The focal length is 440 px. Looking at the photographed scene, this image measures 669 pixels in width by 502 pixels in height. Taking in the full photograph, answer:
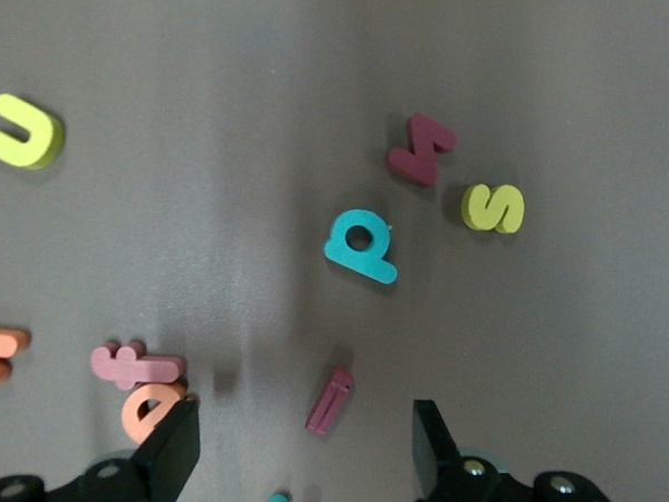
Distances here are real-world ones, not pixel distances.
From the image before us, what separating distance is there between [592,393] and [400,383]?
88 millimetres

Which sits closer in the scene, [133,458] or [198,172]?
[133,458]

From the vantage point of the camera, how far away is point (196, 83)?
6.91 inches

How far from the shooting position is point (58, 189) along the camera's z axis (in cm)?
17.0

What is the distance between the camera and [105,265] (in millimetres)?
173

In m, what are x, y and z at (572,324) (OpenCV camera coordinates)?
(0.106, 0.033, 0.193)

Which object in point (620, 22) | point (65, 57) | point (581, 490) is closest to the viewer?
point (581, 490)

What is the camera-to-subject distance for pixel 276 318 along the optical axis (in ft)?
0.59

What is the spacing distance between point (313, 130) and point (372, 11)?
2.24 inches

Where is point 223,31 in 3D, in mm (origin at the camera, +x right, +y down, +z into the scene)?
(-45, -90, 176)

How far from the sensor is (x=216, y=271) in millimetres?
177

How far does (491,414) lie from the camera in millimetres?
189

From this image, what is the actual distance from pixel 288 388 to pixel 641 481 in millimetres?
165

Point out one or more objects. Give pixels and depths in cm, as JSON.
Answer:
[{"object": "dark red bent letter", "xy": [421, 148], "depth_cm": 17.8}]

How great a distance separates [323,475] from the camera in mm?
182

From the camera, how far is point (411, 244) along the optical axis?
0.609 ft

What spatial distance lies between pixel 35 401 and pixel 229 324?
0.08 meters

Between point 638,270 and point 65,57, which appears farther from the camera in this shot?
point 638,270
